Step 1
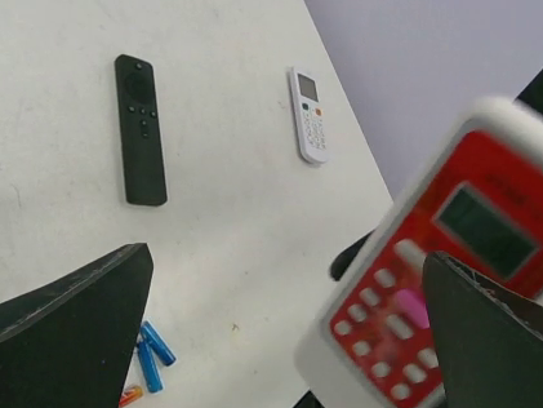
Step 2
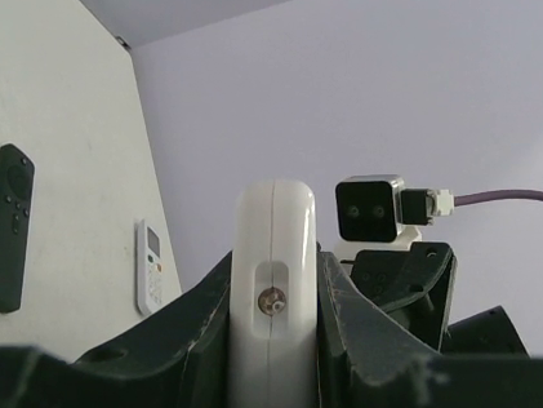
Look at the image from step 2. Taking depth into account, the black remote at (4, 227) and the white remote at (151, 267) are 28.3 cm apart.
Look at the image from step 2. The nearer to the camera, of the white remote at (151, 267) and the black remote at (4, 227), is the black remote.
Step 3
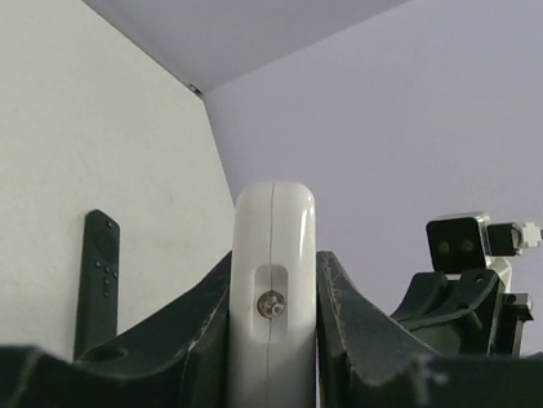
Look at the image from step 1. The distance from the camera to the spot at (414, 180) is 15.4 cm.
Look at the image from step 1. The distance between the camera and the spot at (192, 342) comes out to 46.8 cm.
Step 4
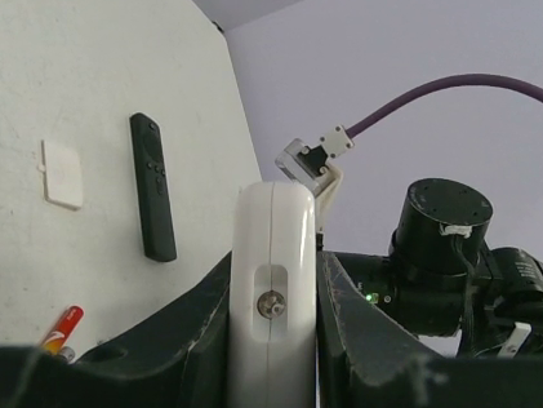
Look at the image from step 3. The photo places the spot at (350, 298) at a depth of 10.0 cm.
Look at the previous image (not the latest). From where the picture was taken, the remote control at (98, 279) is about 44.8 cm away.
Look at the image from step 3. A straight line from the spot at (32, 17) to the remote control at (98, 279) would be 28.5 cm long.
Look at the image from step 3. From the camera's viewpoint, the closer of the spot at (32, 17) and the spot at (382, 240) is the spot at (32, 17).
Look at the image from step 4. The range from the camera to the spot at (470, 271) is 33.3 cm.
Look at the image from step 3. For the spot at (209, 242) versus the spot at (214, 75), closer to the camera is the spot at (209, 242).
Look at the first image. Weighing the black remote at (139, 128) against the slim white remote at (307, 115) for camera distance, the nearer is the black remote.
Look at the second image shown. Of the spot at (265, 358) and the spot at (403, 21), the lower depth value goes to the spot at (265, 358).
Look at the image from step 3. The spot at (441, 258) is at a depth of 36.8 cm.
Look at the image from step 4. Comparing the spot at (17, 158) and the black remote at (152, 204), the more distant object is the black remote at (152, 204).
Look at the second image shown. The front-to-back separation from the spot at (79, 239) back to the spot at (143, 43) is 40.0 cm.
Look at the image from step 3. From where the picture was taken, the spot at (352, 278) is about 84.3 cm away.
